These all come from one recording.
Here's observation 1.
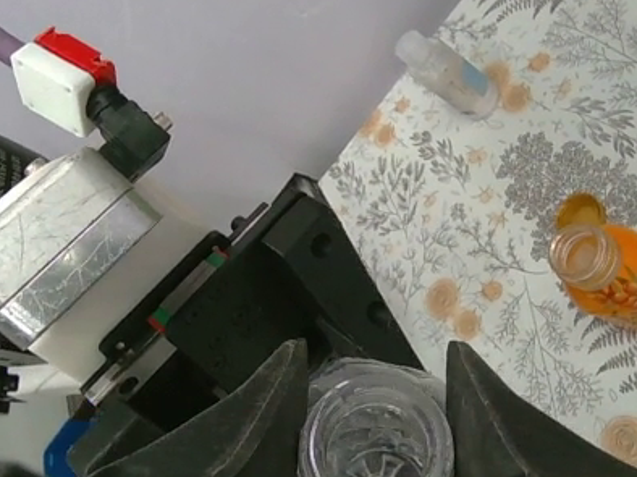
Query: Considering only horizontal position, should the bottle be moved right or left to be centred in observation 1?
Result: left
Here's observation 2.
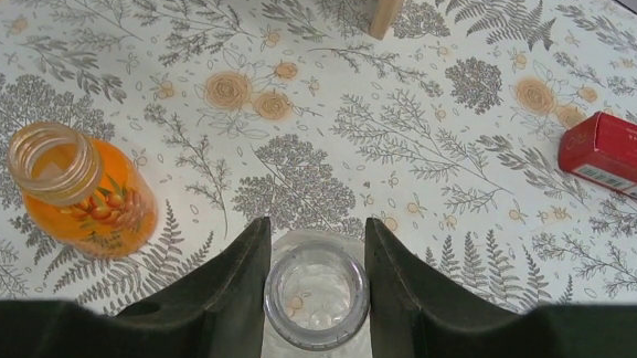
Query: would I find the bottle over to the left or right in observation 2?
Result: left
